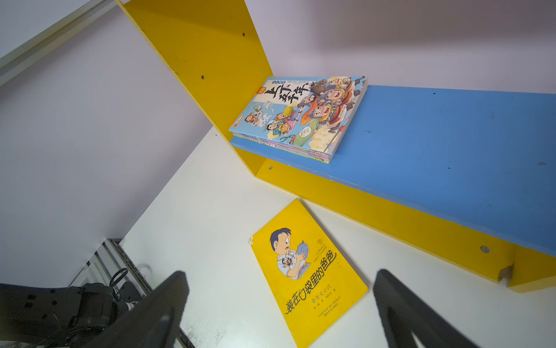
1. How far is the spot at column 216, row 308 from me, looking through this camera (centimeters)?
approx. 39.7 centimeters
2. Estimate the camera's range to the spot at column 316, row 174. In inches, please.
approx. 12.7 inches
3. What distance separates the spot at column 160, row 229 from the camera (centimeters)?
approx. 57.0 centimeters
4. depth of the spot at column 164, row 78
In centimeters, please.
approx. 65.1 centimeters
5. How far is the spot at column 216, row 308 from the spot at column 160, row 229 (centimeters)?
approx. 29.5 centimeters
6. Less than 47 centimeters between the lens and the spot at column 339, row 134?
yes
